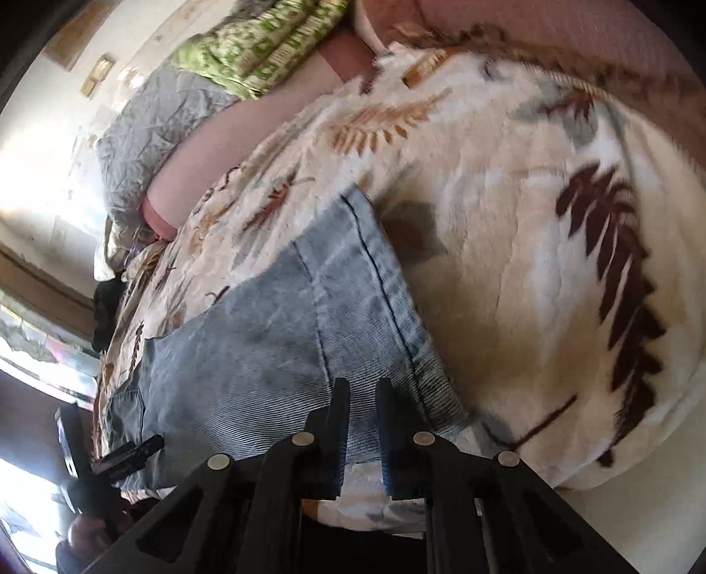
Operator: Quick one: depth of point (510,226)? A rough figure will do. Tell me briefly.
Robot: Relative to the camera, point (510,226) sits at a depth of 13 cm.
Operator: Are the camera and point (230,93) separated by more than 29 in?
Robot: no
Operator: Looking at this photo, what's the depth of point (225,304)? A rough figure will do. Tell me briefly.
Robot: Looking through the camera, point (225,304) is about 24 cm away.
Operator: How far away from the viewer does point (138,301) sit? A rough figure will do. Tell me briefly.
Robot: The depth of point (138,301) is 62 cm.
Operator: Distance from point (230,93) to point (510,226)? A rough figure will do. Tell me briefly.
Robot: The estimated distance from point (230,93) to point (510,226) is 63 cm.
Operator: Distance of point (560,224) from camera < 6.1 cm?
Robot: no
